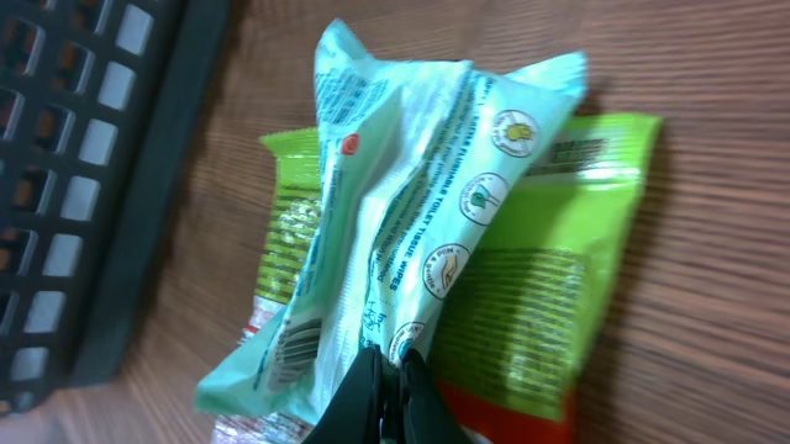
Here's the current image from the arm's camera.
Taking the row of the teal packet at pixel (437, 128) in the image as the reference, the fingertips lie below it.
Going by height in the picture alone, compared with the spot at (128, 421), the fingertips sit higher.
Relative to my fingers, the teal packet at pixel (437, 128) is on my right.
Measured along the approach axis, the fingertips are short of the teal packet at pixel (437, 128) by 2.9 centimeters.
